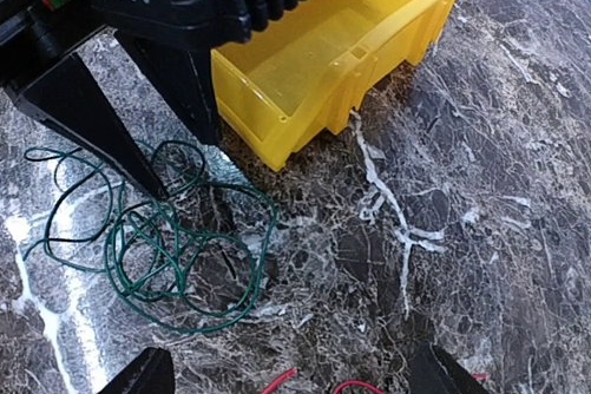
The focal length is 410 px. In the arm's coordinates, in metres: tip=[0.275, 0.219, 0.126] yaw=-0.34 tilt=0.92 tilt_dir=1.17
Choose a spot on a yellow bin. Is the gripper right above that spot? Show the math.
Yellow bin: pixel (293, 84)
Where the gripper would land: (276, 362)
Gap right in the image ≈ 0.010 m
Gap up in the image ≈ 0.176 m
Image right, in the arm's axes = (cos(yaw), sin(yaw)) = (cos(-0.34), sin(-0.34)) = (0.943, -0.333)
Image up, in the arm's axes = (-sin(yaw), cos(yaw)) = (0.333, 0.943)
Move = gap right × image right + gap up × image up = 0.010 × (0.943, -0.333) + 0.176 × (0.333, 0.943) = (0.068, 0.163) m
Goal = tip + move = (0.275, 0.219) + (0.068, 0.163) = (0.343, 0.382) m
Distance to move = √(0.068² + 0.163²) = 0.177 m
Lined up (within 0.02 m)? 0.177 ≥ 0.02, so no
